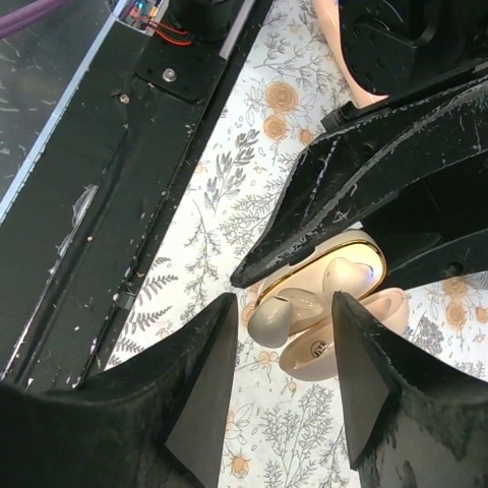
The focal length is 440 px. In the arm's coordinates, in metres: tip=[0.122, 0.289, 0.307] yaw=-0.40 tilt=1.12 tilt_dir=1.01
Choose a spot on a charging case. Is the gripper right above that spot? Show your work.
Charging case: pixel (344, 266)
Where the gripper would land: (277, 305)
Gap right in the picture ≈ 0.022 m
Gap up in the picture ≈ 0.014 m
Picture right, in the arm's axes = (cos(yaw), sin(yaw)) = (cos(-0.40), sin(-0.40)) = (0.921, -0.389)
Picture up, in the arm's axes = (-sin(yaw), cos(yaw)) = (0.389, 0.921)
Move = gap right × picture right + gap up × picture up = 0.022 × (0.921, -0.389) + 0.014 × (0.389, 0.921) = (0.026, 0.004) m
Goal = tip + move = (0.122, 0.289) + (0.026, 0.004) = (0.148, 0.293) m
Distance to move = √(0.026² + 0.004²) = 0.026 m
Lined up (within 0.02 m)? 0.026 ≥ 0.02, so no
